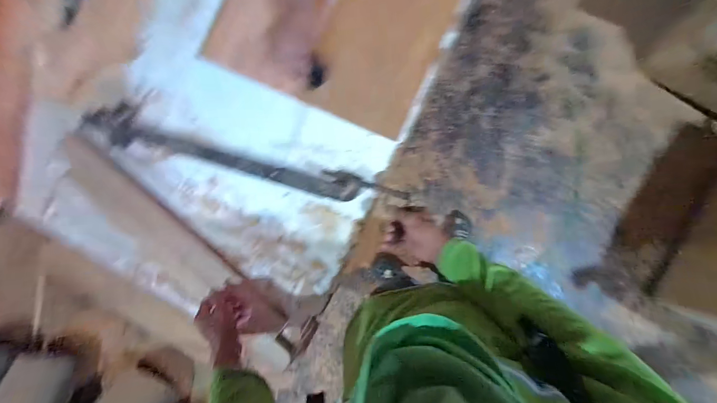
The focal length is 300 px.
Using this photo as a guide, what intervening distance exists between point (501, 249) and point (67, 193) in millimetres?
1612

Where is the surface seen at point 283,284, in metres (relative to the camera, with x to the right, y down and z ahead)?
(-0.164, 0.181, 0.663)

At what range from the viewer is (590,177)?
1.356 m

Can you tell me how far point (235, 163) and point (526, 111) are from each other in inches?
51.00

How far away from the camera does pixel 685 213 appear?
1156 mm

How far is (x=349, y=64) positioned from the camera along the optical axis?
2.089 ft

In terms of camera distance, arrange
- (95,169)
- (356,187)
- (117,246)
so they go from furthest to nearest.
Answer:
(117,246) > (95,169) > (356,187)

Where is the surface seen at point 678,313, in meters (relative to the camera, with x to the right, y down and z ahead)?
(1.302, 0.456, 1.234)

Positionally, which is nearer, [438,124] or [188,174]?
[188,174]

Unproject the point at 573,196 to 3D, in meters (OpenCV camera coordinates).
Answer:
(0.977, -0.023, 1.374)

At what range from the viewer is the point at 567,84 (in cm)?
140.5

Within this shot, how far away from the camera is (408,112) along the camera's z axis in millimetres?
644

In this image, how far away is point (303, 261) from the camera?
26.20 inches

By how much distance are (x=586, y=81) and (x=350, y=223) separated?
4.582ft

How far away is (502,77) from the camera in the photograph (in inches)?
57.64

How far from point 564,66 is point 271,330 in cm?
162.3

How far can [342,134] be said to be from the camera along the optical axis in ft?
2.206

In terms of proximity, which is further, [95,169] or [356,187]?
[95,169]

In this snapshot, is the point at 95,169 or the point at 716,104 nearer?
the point at 95,169

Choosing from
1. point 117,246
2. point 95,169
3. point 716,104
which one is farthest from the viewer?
point 716,104

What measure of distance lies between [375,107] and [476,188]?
95.3cm

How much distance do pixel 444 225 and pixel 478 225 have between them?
175 mm

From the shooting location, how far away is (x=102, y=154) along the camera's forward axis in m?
0.713
